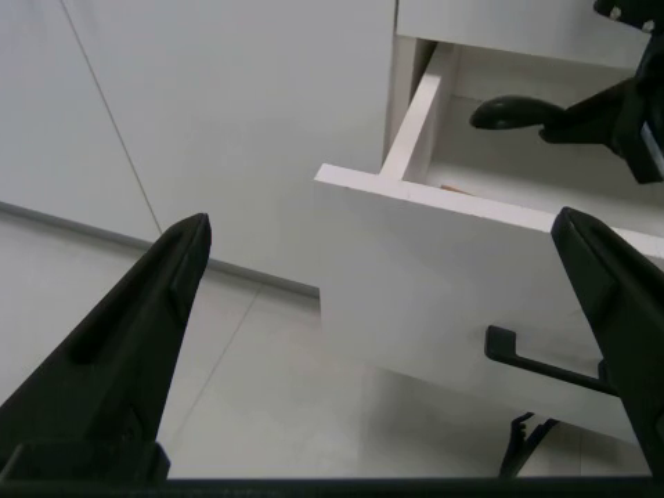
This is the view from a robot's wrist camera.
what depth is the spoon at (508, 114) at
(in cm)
34.4
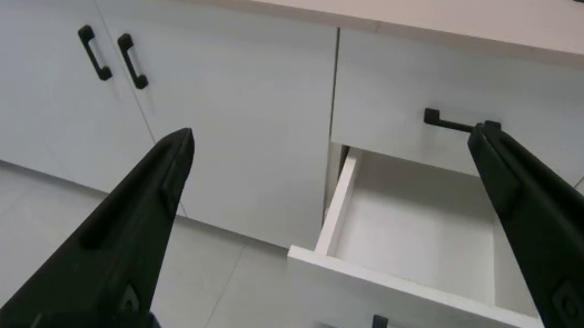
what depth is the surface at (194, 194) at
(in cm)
90.0
